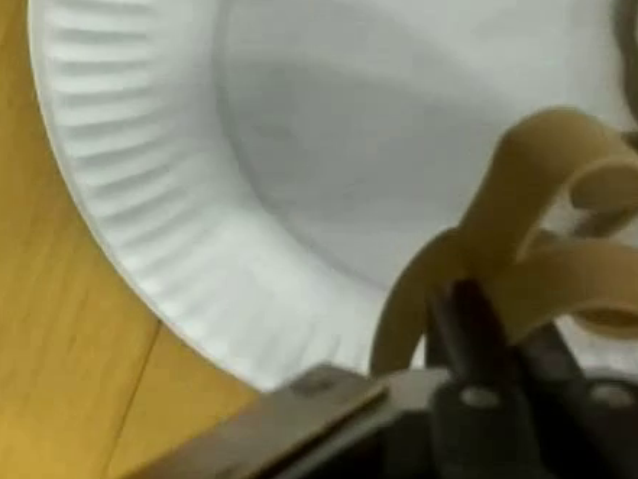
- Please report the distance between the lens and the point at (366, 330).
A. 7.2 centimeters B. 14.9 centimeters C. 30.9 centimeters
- C.
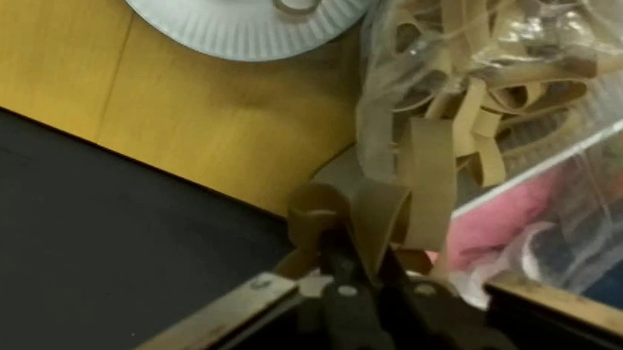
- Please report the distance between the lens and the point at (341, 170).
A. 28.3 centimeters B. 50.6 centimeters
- B.
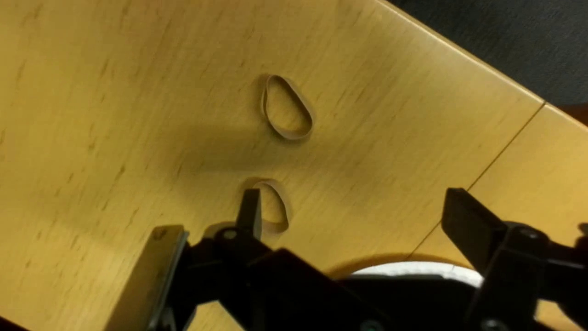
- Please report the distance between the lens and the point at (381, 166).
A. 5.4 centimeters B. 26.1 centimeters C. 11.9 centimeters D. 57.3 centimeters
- B.
